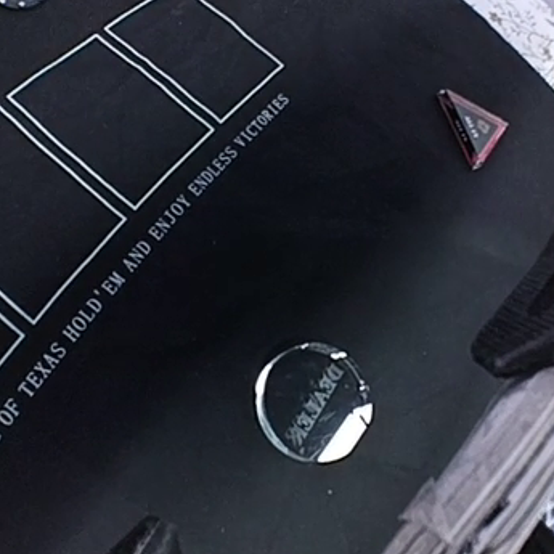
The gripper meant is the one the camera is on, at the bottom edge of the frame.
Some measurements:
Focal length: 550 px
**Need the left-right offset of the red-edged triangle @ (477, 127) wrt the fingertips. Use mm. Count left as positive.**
-106

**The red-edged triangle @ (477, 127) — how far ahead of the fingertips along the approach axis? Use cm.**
35.6

